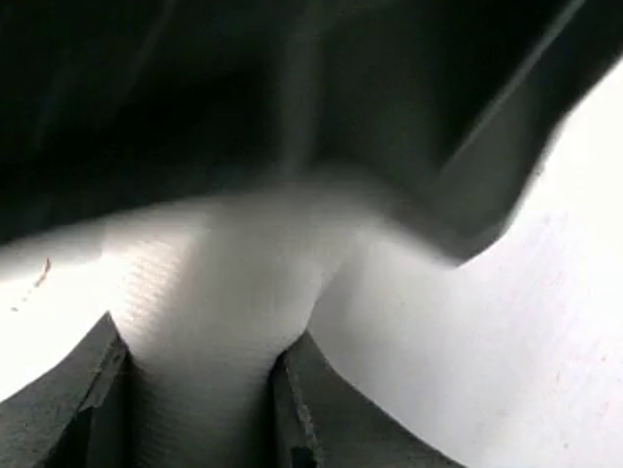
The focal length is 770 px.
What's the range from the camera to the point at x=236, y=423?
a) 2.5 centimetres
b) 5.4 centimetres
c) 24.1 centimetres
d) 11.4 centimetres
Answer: d
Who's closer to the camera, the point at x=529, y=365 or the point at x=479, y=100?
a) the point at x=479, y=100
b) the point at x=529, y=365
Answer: a
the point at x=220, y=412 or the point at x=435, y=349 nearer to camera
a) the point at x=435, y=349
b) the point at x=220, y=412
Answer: b
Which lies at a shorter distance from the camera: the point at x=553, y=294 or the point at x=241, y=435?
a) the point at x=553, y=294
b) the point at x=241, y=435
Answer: b
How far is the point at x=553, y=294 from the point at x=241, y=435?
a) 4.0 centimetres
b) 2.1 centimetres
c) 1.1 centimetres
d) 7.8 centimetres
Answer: d
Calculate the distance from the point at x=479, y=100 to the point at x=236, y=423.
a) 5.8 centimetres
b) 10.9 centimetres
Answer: a
